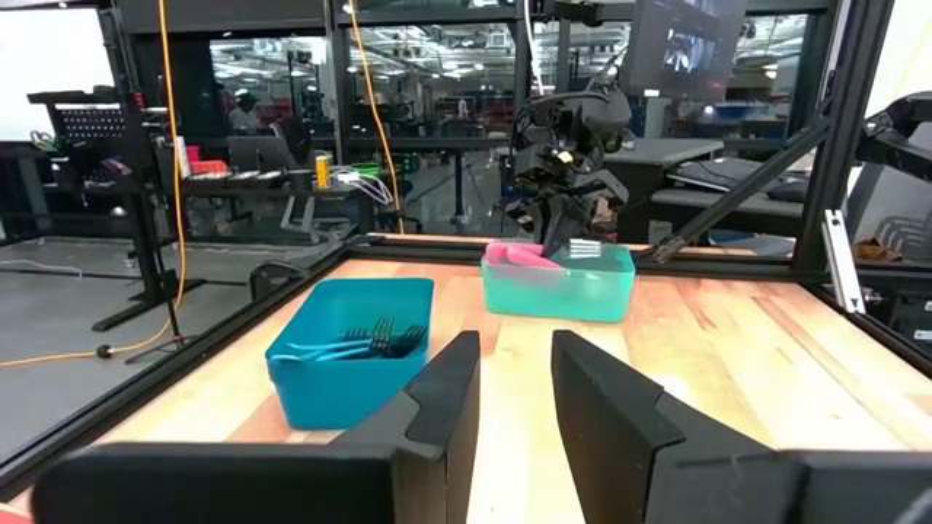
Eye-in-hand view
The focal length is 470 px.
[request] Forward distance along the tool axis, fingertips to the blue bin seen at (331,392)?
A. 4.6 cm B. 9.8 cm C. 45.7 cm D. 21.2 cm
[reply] D. 21.2 cm
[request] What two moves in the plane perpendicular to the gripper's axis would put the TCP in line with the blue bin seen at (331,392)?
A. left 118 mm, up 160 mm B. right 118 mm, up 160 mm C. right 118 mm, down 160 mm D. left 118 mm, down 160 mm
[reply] D. left 118 mm, down 160 mm
